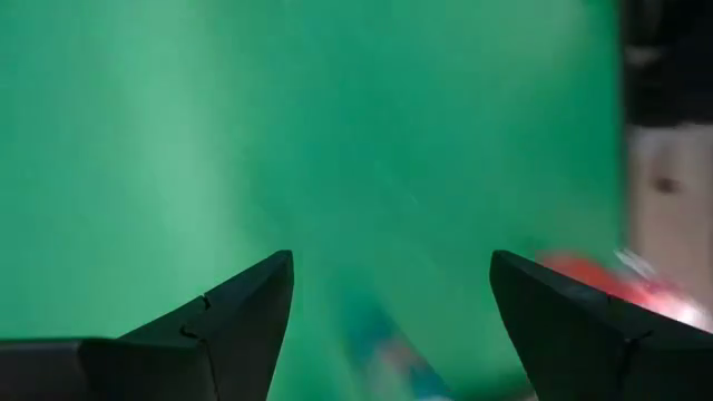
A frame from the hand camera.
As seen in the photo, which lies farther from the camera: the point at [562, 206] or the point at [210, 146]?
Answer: the point at [562, 206]
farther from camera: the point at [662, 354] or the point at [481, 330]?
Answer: the point at [481, 330]
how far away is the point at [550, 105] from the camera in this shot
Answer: 386 mm
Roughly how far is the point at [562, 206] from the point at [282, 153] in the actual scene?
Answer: 306 mm
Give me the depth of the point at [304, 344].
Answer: 317 mm
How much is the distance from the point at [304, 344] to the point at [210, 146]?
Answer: 187 mm
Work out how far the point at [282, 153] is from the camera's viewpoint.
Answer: 306 mm
